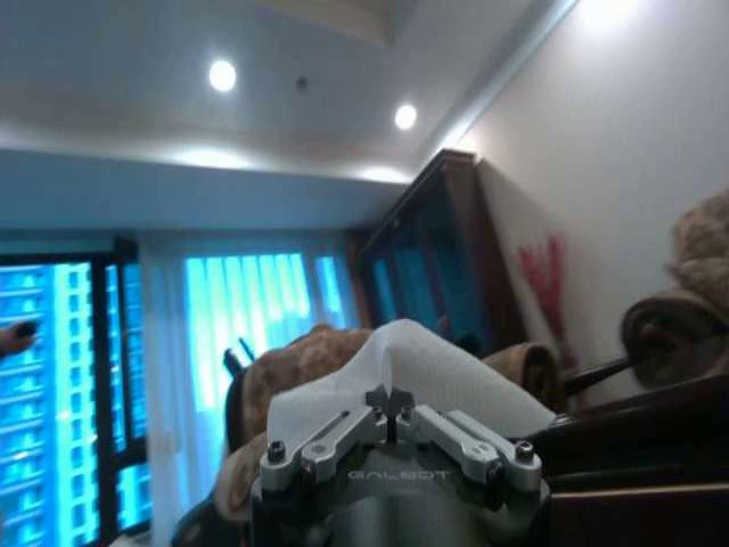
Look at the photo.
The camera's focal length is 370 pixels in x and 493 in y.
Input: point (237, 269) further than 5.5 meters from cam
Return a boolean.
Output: false
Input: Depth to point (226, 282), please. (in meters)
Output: 3.63 meters
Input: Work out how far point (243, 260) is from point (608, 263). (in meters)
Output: 3.18 meters
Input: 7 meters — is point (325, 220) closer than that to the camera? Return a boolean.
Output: true
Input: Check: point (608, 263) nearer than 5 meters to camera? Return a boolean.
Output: true
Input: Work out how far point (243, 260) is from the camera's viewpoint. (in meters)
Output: 3.77 meters
